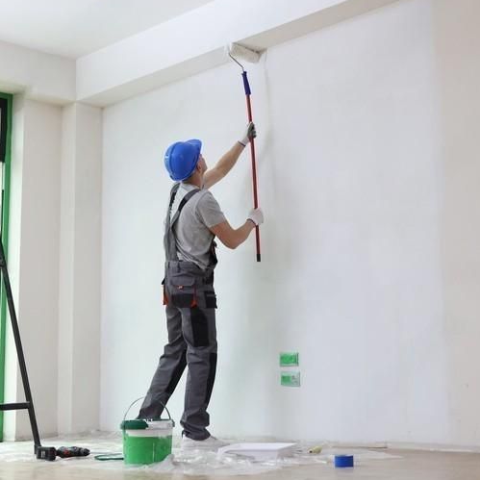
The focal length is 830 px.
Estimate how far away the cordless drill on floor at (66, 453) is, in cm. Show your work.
Edge pixels: (35, 453), (90, 453)
True size ≈ 25.7 cm
Size in pixels = 90 - 35 = 55 px
Depth = focal length · true size / size in pixels = 830 · 25.7 / 55 = 387.8 cm
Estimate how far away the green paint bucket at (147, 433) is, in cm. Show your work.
Edge pixels: (143, 396), (143, 465)
True size ≈ 28.7 cm
Size in pixels = 465 - 396 = 69 px
Depth = focal length · true size / size in pixels = 830 · 28.7 / 69 = 345.2 cm
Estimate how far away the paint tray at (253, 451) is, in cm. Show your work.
Edge pixels: (217, 451), (295, 451)
True size ≈ 33.5 cm
Size in pixels = 295 - 217 = 78 px
Depth = focal length · true size / size in pixels = 830 · 33.5 / 78 = 356.5 cm
